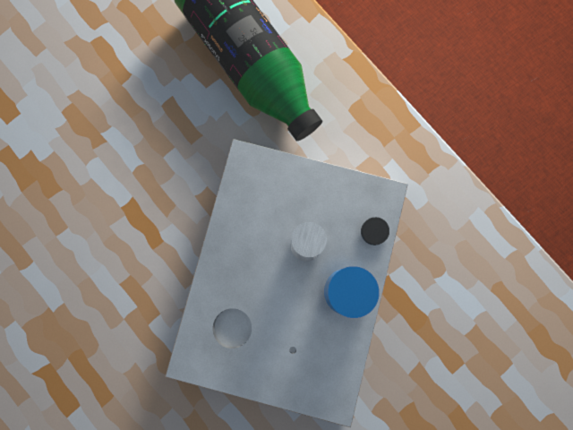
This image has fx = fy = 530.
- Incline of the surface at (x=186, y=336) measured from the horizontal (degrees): 0
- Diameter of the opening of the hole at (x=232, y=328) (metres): 0.03
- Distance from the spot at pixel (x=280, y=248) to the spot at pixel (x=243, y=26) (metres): 0.20
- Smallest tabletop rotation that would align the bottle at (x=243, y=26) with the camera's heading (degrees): 36
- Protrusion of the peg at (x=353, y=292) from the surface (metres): 0.04
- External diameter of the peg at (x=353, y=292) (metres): 0.04
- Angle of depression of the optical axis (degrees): 82
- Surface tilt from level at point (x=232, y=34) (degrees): 19
